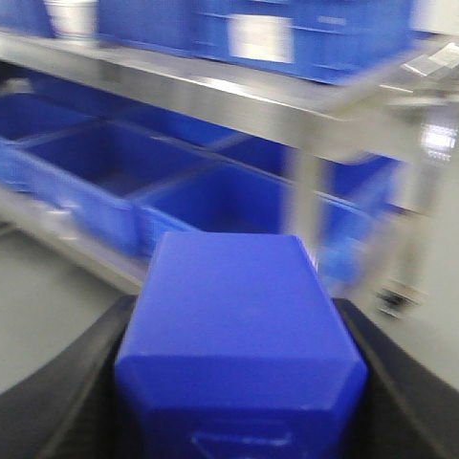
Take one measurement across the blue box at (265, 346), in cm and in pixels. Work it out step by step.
True size ≈ 4.4 cm
Endpoints: (121, 346), (355, 346)
Apparent size = 355 - 121 = 234 px
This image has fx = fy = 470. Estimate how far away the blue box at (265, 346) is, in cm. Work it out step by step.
Depth = focal length * true size / apparent size = 470 * 4.4 / 234 = 8.8 cm
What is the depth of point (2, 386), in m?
1.31
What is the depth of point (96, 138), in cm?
150.1
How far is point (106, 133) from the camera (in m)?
1.52
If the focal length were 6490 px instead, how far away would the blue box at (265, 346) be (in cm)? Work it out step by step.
Depth = focal length * true size / apparent size = 6490 * 4.4 / 234 = 122.0 cm
